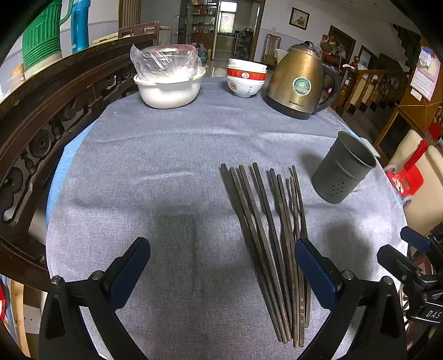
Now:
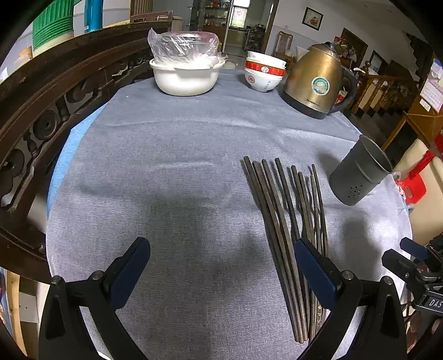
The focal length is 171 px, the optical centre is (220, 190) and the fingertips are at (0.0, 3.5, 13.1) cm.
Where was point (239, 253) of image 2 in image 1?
[216, 256]
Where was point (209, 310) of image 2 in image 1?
[189, 309]
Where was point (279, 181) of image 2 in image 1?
[257, 185]
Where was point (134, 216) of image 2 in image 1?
[121, 226]
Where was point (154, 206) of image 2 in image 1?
[138, 215]
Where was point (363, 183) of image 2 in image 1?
[345, 180]
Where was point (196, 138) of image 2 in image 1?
[178, 149]
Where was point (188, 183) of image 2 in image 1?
[169, 192]
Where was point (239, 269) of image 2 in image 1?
[216, 271]
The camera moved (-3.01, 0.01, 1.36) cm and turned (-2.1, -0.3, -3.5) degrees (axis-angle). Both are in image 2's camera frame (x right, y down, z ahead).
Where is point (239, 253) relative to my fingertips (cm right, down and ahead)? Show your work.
Match in image 1: (216, 256)
Lens distortion: small
Without the rotation = (216, 256) rotated by (2.1, 0.3, 3.5) degrees = (213, 249)
Disparity in x = 213 − 239 = -26 px
Pixels from centre = 213 − 220 = -7 px
Depth = (focal length × move right − pixels from centre × move ahead) ÷ disparity = (171 × (-3.01) − (-7) × 1.36) ÷ (-26) = (-514.71 − (-9.52)) ÷ (-26) = -505.19 ÷ (-26) = 19.4 cm
Right of the camera ≈ 2.3 cm
Down from the camera ≈ 7.6 cm
Offset = (right, down, depth) − fingertips = (2.3, 7.6, 19.4) − (0.0, 3.5, 13.1) = (2.3, 4.1, 6.3) cm
Between the fingers? no
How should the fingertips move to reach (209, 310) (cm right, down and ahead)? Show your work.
Match in image 1: (189, 309)
Lens distortion: too large to triangulate
Depth by eye ≈ 14.4 cm
Right of the camera ≈ -1.2 cm
Down from the camera ≈ 12.4 cm
Offset = (right, down, depth) − fingertips = (-1.2, 12.4, 14.4) − (0.0, 3.5, 13.1) = (-1.2, 8.9, 1.3) cm
Between the fingers? no
